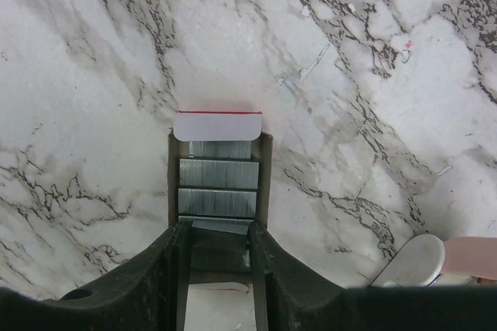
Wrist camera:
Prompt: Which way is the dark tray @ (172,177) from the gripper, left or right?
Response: Left.

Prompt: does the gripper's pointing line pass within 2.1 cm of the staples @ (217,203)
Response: Yes.

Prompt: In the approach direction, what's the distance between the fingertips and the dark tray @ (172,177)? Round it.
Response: 0.02 m.

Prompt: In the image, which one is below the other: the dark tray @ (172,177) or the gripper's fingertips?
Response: The gripper's fingertips.

